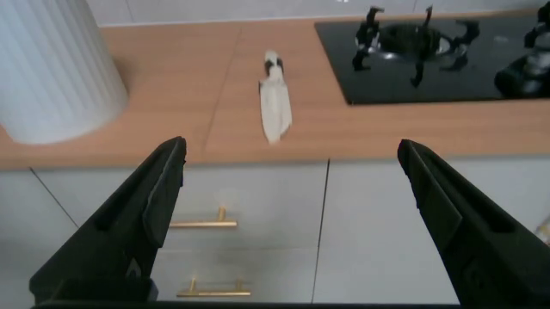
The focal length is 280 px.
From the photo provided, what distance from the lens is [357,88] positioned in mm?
437

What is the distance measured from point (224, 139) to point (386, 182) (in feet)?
0.742

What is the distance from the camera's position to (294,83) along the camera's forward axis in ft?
1.508

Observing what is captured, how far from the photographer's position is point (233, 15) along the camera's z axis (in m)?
0.781

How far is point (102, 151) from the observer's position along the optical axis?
13.13 inches

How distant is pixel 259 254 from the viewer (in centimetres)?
51.2

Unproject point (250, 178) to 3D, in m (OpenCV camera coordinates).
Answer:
(-0.033, 0.032, 0.371)

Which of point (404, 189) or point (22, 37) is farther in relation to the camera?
point (404, 189)

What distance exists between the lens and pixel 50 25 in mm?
295

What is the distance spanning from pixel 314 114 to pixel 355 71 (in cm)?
16.4

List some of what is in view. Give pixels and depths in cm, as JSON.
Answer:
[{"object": "knife", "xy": [275, 97], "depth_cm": 40.0}]

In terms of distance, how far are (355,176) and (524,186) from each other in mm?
252

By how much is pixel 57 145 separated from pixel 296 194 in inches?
12.44

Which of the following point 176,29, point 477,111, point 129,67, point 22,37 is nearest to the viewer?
point 22,37

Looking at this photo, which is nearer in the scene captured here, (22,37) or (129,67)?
(22,37)

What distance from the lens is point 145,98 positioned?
0.436 metres

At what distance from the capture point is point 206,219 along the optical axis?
1.414ft

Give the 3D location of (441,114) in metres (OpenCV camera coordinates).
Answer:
(0.225, -0.054, 0.379)
